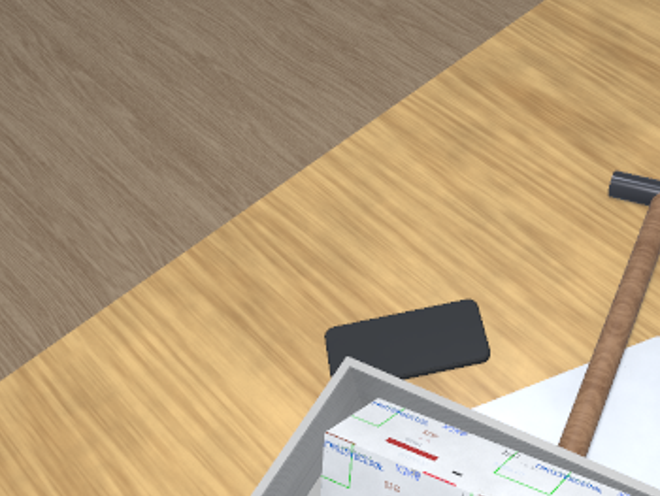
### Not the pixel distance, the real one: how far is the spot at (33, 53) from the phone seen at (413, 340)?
~2029mm

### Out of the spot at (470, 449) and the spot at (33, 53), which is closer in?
the spot at (470, 449)

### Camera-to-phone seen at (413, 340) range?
~864mm

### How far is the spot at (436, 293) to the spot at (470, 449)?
~258mm

